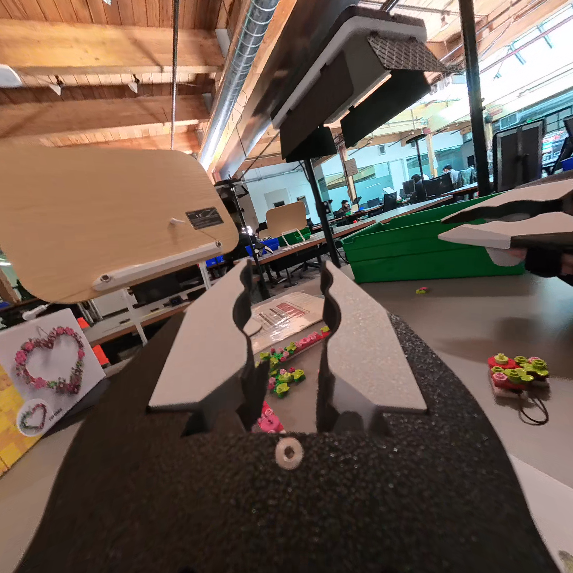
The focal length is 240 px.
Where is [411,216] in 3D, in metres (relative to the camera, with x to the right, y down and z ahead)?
(0.301, -0.170, 0.580)

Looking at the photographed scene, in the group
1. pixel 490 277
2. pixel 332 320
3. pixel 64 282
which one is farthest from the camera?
pixel 490 277

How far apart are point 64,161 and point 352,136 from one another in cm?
61.7

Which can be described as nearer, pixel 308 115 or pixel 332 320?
pixel 332 320

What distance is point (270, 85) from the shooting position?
10.668ft

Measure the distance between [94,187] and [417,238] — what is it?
53.2cm

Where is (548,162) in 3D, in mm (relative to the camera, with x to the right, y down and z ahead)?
(4317, -2047, 3959)

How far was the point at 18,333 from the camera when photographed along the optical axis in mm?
322

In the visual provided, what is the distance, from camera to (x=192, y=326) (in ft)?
0.28

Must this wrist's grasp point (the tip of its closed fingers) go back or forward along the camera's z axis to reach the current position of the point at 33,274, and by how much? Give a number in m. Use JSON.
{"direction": "forward", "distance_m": 0.153}

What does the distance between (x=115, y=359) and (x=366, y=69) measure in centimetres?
207.2

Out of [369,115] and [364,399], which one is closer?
[364,399]

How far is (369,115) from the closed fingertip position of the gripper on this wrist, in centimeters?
61.2

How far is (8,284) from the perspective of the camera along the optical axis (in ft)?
15.87

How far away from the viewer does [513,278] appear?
341 mm

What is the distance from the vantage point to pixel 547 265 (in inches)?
8.70

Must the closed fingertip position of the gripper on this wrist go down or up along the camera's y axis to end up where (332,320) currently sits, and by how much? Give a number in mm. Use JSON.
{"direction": "down", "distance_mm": 30}

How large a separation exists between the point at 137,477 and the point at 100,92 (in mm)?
4979

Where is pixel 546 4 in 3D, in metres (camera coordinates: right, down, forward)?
(4.013, -4.349, 3.705)

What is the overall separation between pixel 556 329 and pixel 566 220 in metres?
0.10

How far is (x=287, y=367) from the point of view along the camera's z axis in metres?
0.29

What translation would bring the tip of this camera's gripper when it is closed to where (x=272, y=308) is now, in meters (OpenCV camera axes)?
(-0.031, 0.063, 0.381)

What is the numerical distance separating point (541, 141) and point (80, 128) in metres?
5.00

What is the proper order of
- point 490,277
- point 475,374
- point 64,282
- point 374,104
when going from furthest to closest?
point 374,104, point 490,277, point 64,282, point 475,374

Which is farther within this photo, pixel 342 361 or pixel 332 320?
pixel 332 320

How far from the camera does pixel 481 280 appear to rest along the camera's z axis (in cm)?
36.5

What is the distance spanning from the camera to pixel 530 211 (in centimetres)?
23.5
